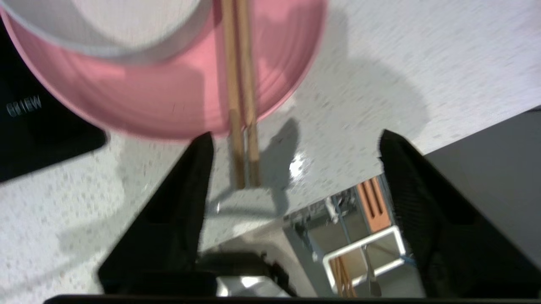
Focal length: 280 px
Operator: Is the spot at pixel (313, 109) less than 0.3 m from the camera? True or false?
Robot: True
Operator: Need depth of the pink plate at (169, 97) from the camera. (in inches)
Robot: Approximately 8.0 in
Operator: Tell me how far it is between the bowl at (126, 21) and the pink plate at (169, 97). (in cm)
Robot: Approximately 5.7 cm
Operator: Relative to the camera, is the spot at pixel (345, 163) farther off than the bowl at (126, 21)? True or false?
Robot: True
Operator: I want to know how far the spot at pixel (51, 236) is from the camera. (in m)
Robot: Approximately 0.197 m
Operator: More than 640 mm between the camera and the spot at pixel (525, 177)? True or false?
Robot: False
